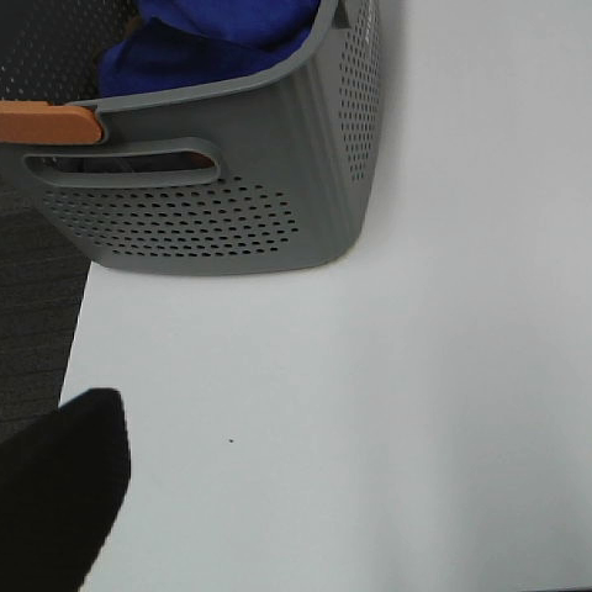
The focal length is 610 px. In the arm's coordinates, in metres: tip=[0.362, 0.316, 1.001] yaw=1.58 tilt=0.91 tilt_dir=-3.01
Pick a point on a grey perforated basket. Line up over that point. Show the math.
Grey perforated basket: pixel (246, 197)
Spot straight below the gripper: (423, 564)
Offset right in the image ≈ -0.101 m
Offset up in the image ≈ 0.204 m
Image right, in the arm's axes = (cos(yaw), sin(yaw)) = (cos(1.58), sin(1.58)) = (-0.009, 1.000)
Image up, in the arm's axes = (-sin(yaw), cos(yaw)) = (-1.000, -0.009)
Move = offset right * image right + offset up * image up = -0.101 * (-0.009, 1.000) + 0.204 * (-1.000, -0.009) = (-0.203, -0.103) m
Target = tip + move = (0.362, 0.316) + (-0.203, -0.103) = (0.159, 0.213) m
Distance to move = sqrt((-0.203)^2 + (-0.103)^2) = 0.228 m
Already lined up (within 0.02 m)? 0.228 >= 0.02, so no
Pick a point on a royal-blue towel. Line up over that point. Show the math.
Royal-blue towel: pixel (202, 37)
Spot straight below the gripper: (423, 564)
Offset right in the image ≈ -0.152 m
Offset up in the image ≈ 0.362 m
Image right, in the arm's axes = (cos(yaw), sin(yaw)) = (cos(1.58), sin(1.58)) = (-0.009, 1.000)
Image up, in the arm's axes = (-sin(yaw), cos(yaw)) = (-1.000, -0.009)
Move = offset right * image right + offset up * image up = -0.152 * (-0.009, 1.000) + 0.362 * (-1.000, -0.009) = (-0.361, -0.155) m
Target = tip + move = (0.362, 0.316) + (-0.361, -0.155) = (0.001, 0.161) m
Distance to move = sqrt((-0.361)^2 + (-0.155)^2) = 0.393 m
Already lined up (within 0.02 m)? 0.393 >= 0.02, so no
